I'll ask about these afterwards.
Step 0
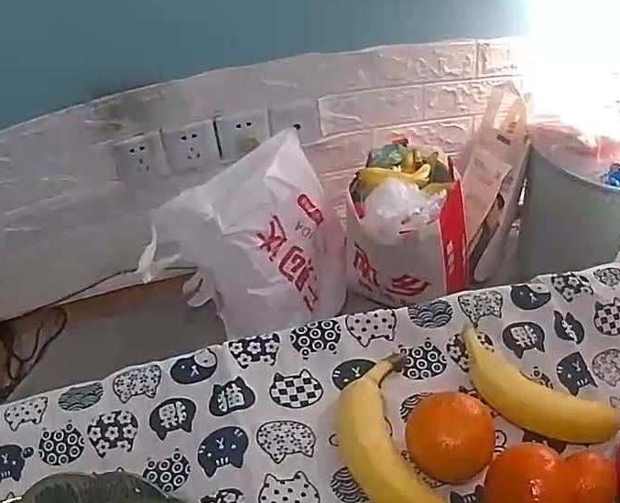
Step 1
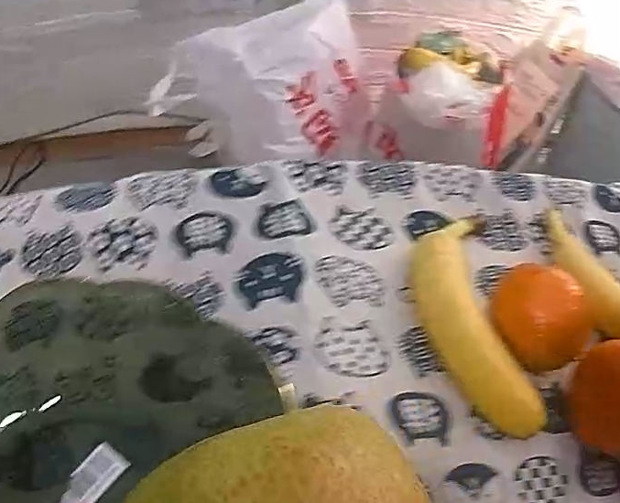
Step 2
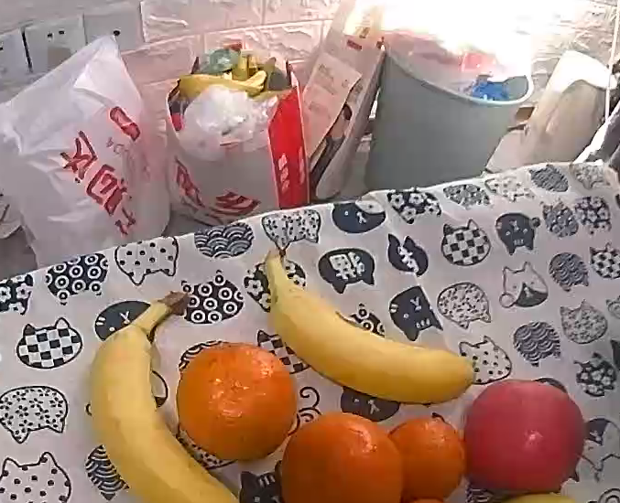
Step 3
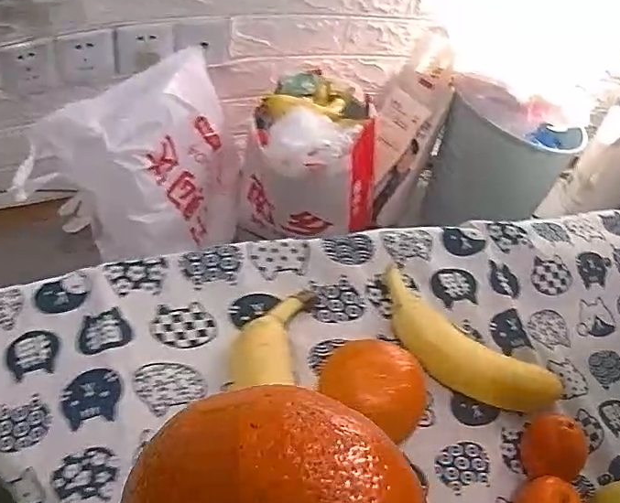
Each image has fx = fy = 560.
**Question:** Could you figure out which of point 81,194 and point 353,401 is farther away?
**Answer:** point 81,194

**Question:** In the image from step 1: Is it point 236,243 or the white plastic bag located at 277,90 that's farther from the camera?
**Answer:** the white plastic bag located at 277,90

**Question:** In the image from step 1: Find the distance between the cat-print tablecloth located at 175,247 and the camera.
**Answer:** 34.1 centimeters

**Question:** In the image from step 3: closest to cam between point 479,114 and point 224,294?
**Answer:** point 224,294

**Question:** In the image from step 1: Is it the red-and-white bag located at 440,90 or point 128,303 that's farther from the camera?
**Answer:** the red-and-white bag located at 440,90

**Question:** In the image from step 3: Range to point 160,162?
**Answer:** 72.9 centimeters

